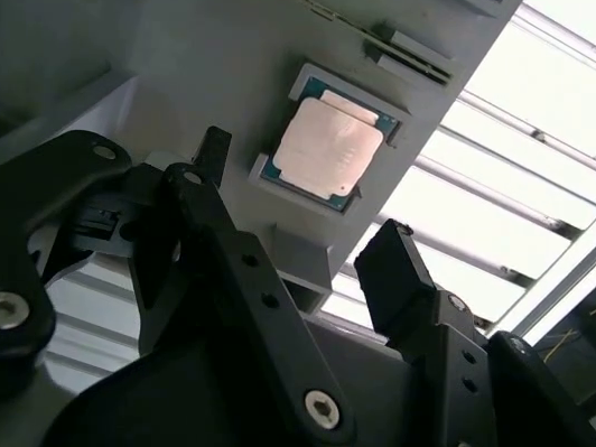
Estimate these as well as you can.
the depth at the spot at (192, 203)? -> I'd estimate 9.9 cm.
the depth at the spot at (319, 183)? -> I'd estimate 22.0 cm.
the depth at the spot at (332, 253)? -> I'd estimate 26.0 cm.
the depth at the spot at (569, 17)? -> I'd estimate 20.5 cm.
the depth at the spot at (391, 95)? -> I'd estimate 21.2 cm.
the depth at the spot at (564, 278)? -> I'd estimate 28.0 cm.
